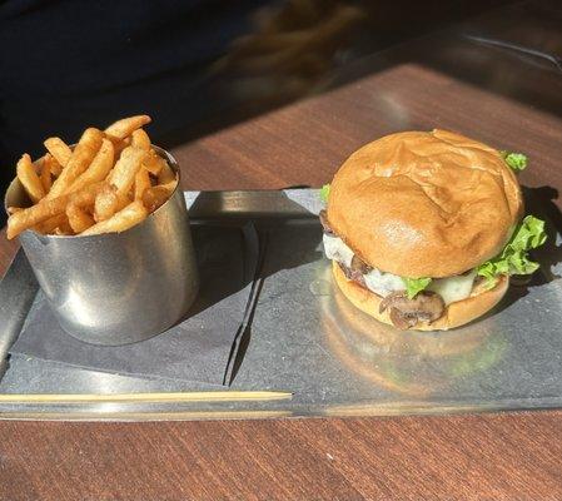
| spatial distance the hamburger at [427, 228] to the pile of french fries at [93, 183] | 18 cm |
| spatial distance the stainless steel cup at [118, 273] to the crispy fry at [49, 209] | 6 cm |
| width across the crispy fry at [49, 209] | 1 cm |
